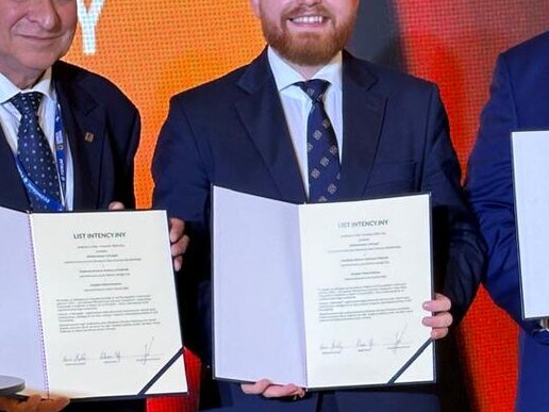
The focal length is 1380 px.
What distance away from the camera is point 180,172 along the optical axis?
2990 millimetres

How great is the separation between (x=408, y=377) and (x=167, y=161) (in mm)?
709

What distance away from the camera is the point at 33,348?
2.72 metres

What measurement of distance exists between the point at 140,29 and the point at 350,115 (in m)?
1.58

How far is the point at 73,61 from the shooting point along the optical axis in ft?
14.2

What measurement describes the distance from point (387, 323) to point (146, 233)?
20.4 inches

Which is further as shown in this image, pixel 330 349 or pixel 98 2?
pixel 98 2

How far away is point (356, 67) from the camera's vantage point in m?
3.06

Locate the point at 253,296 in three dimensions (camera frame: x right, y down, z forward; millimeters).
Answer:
(-41, 182, 2805)

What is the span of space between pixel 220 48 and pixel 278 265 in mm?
1726

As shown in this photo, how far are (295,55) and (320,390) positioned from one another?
0.72m

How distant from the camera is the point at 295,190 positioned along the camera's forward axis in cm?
292

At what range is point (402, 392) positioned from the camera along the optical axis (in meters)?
2.92

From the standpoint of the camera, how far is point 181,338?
9.14ft

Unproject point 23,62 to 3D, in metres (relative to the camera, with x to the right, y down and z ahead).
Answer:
(-0.52, -0.30, 2.90)

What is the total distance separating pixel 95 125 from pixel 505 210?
93cm

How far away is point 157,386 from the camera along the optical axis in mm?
2766

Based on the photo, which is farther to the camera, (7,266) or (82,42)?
(82,42)

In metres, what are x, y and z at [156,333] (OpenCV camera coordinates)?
(-0.23, 0.25, 2.78)

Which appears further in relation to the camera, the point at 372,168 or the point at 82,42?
the point at 82,42

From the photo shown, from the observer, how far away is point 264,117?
2979 millimetres
